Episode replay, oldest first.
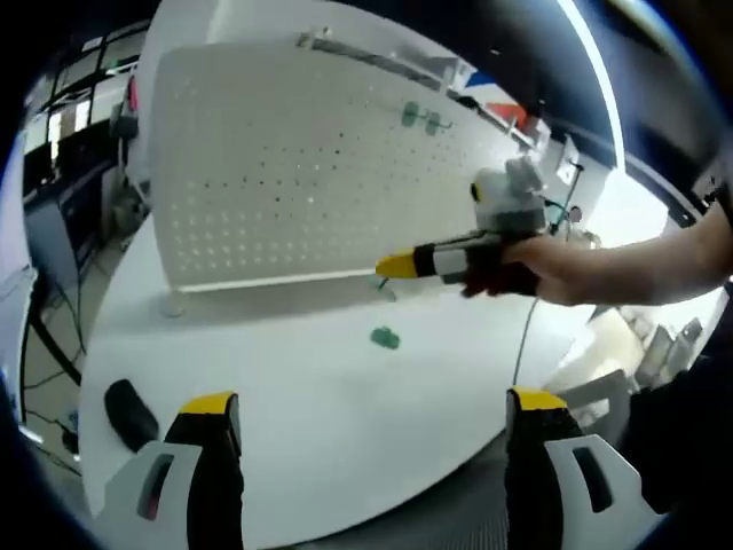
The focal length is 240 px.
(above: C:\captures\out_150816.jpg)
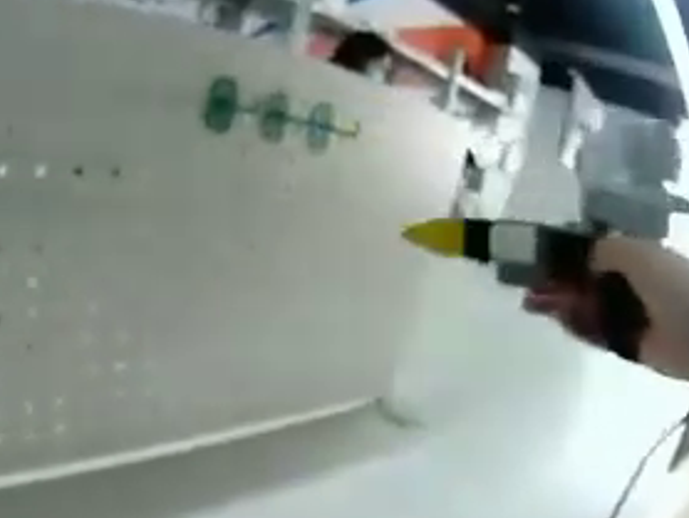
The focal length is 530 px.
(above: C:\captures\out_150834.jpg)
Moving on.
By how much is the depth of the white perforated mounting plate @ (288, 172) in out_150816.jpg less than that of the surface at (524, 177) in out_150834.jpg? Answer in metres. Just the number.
4.870
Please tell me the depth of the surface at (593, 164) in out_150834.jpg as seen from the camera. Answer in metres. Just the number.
0.307
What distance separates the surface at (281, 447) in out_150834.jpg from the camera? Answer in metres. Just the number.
0.514
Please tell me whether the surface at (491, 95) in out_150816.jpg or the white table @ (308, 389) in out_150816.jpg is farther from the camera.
surface at (491, 95) in out_150816.jpg
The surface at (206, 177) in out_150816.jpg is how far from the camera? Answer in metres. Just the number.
0.244
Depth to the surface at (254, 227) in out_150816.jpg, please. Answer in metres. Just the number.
0.327
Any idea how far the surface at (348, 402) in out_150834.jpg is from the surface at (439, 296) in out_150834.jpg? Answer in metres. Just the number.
0.749
